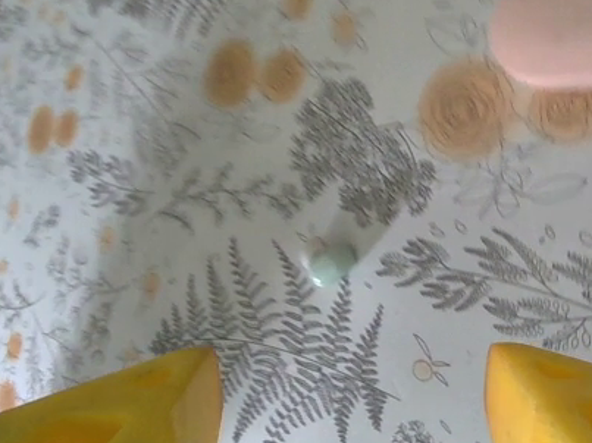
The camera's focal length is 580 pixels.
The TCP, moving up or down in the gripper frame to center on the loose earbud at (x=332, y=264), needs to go 0.073 m down.
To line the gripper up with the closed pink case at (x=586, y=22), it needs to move 0.076 m to the right.
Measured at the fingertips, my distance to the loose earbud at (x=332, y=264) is 0.150 m.
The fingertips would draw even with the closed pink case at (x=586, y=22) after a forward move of 0.113 m.
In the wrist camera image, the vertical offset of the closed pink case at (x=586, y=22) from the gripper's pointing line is 0.033 m up.
